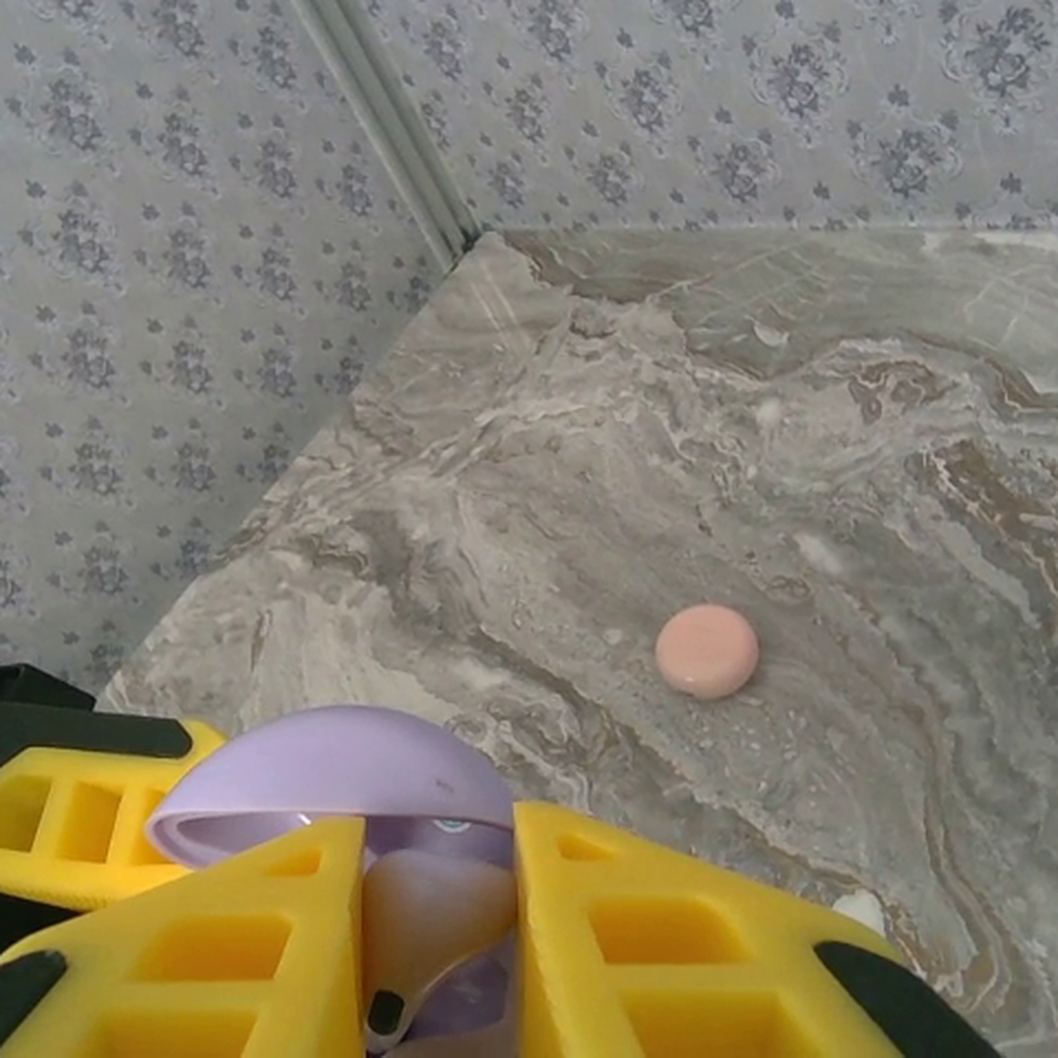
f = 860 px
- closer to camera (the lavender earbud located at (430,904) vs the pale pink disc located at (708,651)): The lavender earbud
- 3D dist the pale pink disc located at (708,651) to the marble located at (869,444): 16 cm
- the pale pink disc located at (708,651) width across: 5 cm
